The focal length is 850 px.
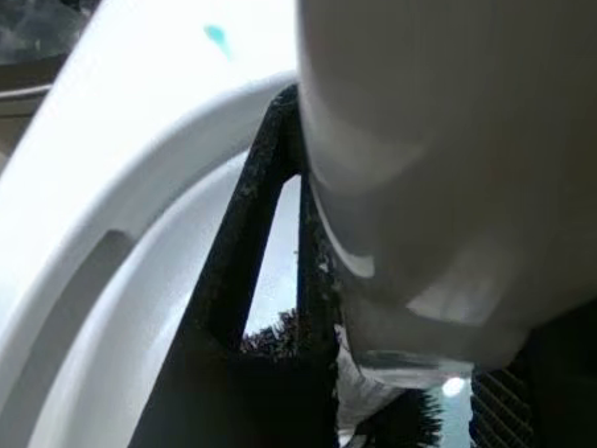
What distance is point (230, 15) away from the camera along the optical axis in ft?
1.280

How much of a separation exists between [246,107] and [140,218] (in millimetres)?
80

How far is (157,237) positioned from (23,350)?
0.090 m

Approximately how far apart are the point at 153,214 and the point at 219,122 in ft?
0.213

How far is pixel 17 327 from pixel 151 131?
106 millimetres

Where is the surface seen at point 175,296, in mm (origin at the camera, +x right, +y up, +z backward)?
(-67, -39, -470)

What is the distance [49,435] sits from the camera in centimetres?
43.1

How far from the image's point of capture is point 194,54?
1.285 ft

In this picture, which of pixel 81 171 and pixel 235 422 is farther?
pixel 81 171

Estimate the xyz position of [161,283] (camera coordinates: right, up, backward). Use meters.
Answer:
(-0.073, -0.031, -0.462)

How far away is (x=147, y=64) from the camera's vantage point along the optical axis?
39.6cm

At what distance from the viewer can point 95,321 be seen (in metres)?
0.436

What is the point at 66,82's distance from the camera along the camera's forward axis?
40.2 cm

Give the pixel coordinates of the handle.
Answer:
[470, 72]

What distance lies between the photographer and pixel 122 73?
397mm

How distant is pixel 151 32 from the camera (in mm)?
398

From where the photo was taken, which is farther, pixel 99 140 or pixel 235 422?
pixel 99 140
